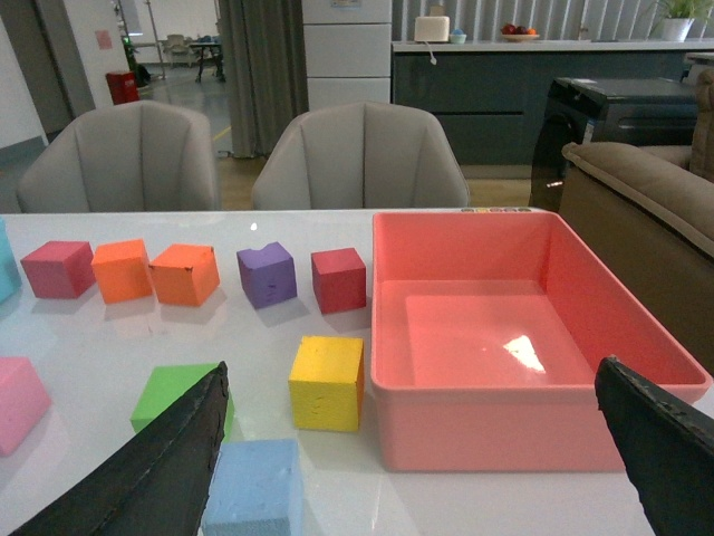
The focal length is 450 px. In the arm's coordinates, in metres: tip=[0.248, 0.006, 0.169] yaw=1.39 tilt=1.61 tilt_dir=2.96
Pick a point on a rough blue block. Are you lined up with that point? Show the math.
Rough blue block: pixel (254, 487)
Where the gripper would land if lowered vertically: below the image
Error right in the image ≈ -0.082 m
Error up in the image ≈ 0.113 m
Image right, in the arm's axes = (cos(yaw), sin(yaw)) = (cos(1.39), sin(1.39)) = (0.180, 0.984)
Image up, in the arm's axes = (-sin(yaw), cos(yaw)) = (-0.984, 0.180)
Move = error right × image right + error up × image up = -0.082 × (0.180, 0.984) + 0.113 × (-0.984, 0.180) = (-0.126, -0.060) m
Goal = tip + move = (0.248, 0.006) + (-0.126, -0.060) = (0.122, -0.054) m
Length of the move = √((-0.126)² + (-0.060)²) = 0.140 m
Lined up (within 0.02 m)? 0.140 ≥ 0.02, so no
